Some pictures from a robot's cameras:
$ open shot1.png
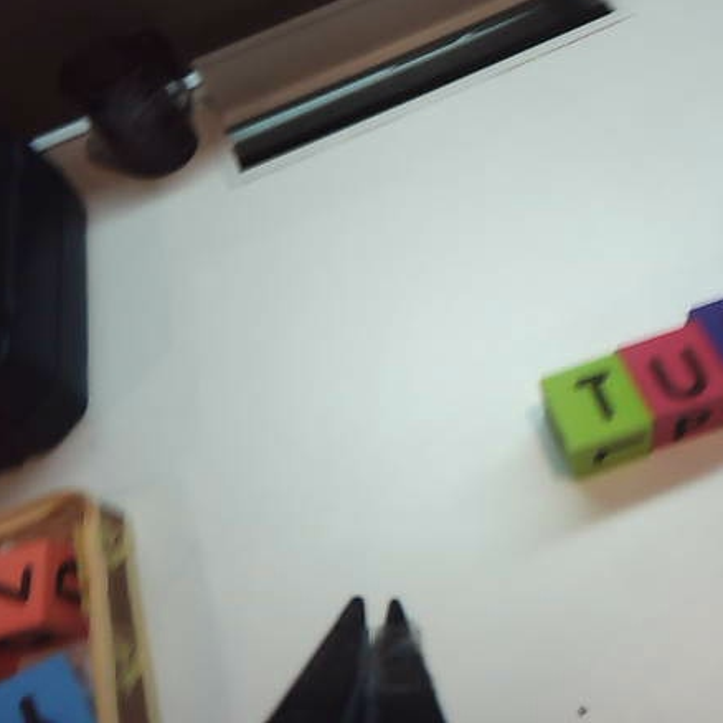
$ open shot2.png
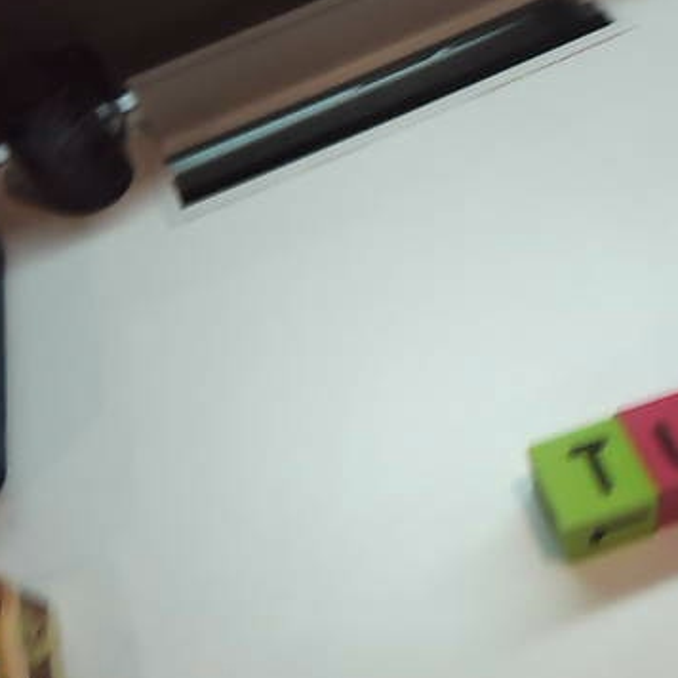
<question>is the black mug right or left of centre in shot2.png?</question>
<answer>left</answer>
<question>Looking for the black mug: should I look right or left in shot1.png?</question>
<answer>left</answer>
